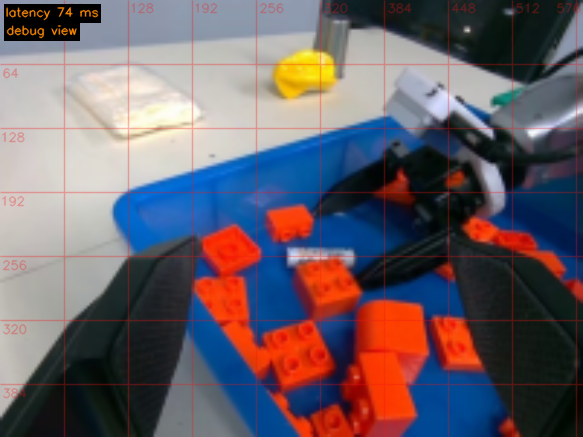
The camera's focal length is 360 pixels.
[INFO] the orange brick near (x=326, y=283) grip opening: 3.3 centimetres.
